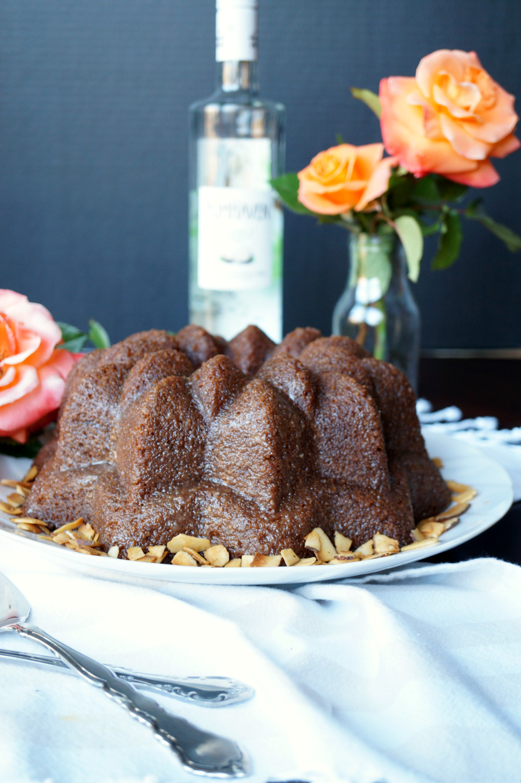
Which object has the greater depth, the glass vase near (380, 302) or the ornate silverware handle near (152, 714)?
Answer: The glass vase is further away.
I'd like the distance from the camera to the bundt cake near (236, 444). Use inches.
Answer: 25.4 inches, roughly.
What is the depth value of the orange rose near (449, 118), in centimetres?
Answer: Close to 81.6 centimetres.
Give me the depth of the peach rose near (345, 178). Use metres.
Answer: Depth: 0.841 metres.
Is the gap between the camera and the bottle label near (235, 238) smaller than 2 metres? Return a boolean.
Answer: true
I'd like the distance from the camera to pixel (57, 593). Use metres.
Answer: Close to 0.611 metres.
